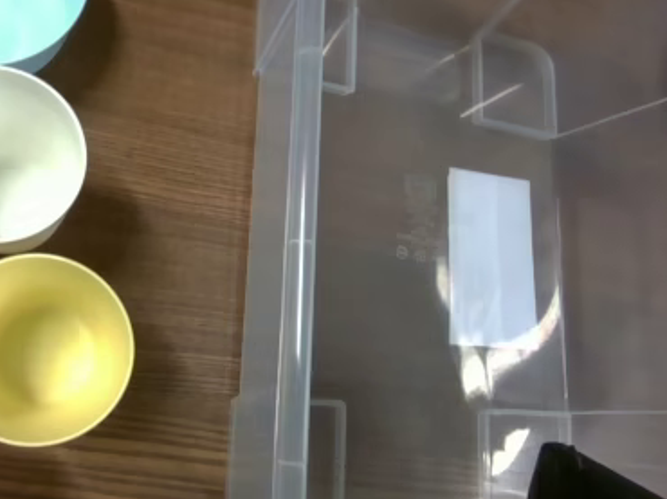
Question: How far ahead, along the approach direction, is the container seen at <518, 296> from the gripper fingers in cm? Round it.
Answer: approx. 29 centimetres

Question: Relative to where the hand is now, is the yellow cup left or right?
Answer: left

Question: if the hand moves 30 centimetres straight ahead, does it still fall short of the yellow cup
(Y/N)
Answer: N

Question: Relative to my fingertips, how far to the side is the white label seen at <491, 215> in cm? Round it.
Answer: right 17 centimetres

